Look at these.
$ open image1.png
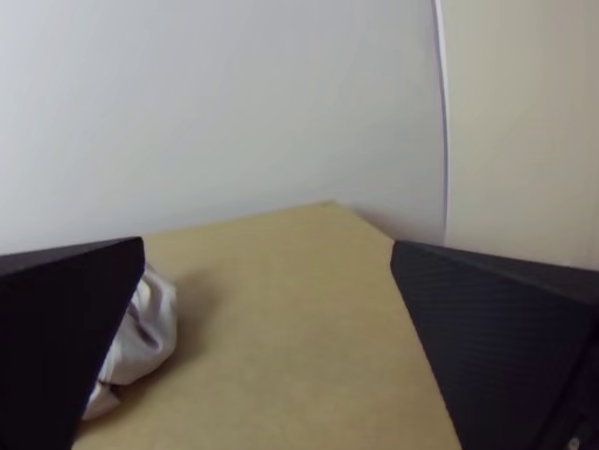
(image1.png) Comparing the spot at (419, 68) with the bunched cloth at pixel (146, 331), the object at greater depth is the spot at (419, 68).
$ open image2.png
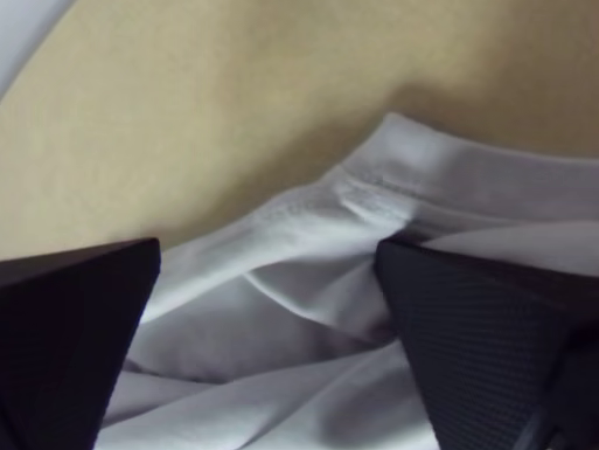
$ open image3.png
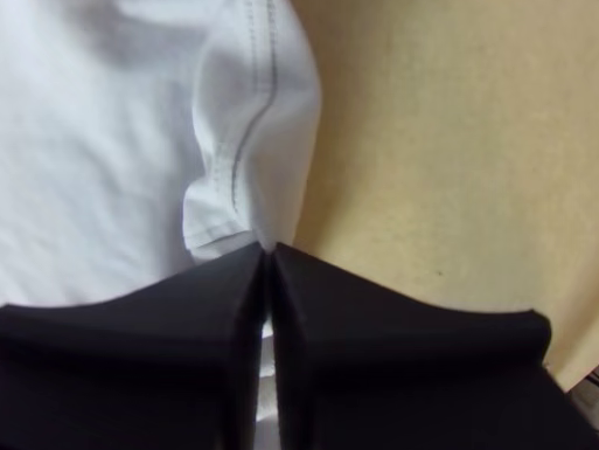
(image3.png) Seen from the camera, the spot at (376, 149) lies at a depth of 7.0in.
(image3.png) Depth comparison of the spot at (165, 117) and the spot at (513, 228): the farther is the spot at (513, 228).
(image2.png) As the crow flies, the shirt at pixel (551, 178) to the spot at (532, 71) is 1.2in.
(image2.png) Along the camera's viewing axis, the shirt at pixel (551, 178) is 3.9in out.
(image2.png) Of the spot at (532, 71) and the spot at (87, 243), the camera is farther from the spot at (87, 243).
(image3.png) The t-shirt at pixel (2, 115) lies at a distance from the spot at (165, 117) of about 3.0in.
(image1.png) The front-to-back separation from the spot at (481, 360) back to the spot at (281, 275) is 13.5in.
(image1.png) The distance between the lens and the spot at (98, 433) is 8.6in.
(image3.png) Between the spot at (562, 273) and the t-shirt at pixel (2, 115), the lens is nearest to the t-shirt at pixel (2, 115).
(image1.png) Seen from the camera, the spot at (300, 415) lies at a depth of 9.5in.
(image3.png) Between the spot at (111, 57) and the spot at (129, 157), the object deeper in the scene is the spot at (129, 157).
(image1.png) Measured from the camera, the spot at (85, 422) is 8.9in away.
